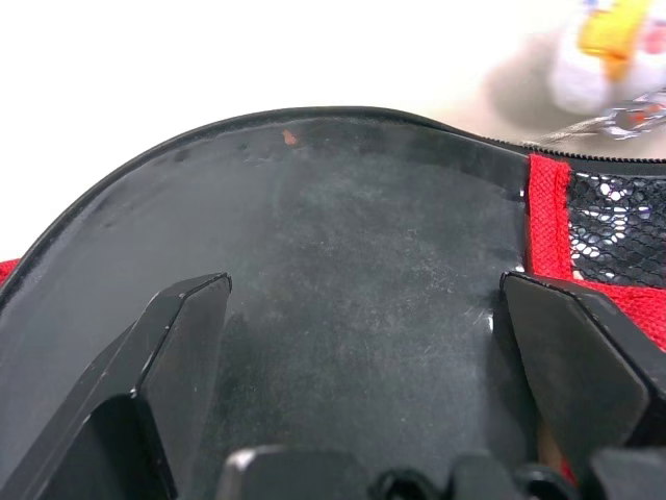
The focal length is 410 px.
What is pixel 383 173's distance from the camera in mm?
133

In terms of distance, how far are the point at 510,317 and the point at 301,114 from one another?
101 mm

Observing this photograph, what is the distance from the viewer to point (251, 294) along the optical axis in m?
0.117

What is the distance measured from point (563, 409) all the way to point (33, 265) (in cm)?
14.8

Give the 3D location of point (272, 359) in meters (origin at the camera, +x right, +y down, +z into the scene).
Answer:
(-0.015, 0.027, 0.105)

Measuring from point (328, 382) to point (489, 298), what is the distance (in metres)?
0.047

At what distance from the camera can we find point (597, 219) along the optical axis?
0.115 m

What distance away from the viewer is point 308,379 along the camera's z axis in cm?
10.1

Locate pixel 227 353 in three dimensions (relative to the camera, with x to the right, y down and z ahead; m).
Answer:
(-0.028, 0.027, 0.110)

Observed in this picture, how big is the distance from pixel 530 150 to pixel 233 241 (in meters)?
0.097

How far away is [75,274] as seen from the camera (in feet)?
0.409

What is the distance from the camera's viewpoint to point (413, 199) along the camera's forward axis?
126 millimetres

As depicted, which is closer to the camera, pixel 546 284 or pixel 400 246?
pixel 546 284

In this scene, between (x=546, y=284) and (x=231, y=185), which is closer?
(x=546, y=284)

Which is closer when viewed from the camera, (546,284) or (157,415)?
(157,415)

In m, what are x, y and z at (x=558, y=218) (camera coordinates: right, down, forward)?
(0.063, -0.010, 0.114)

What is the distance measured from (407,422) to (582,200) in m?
0.078

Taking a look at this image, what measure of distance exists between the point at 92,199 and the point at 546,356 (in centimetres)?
14.4

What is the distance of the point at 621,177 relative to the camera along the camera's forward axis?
0.119 m

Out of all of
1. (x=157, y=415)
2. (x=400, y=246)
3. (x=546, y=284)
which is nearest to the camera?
(x=157, y=415)

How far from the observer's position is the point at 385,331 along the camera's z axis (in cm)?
10.4

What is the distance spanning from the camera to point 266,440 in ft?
0.315

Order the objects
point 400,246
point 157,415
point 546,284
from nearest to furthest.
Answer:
1. point 157,415
2. point 546,284
3. point 400,246
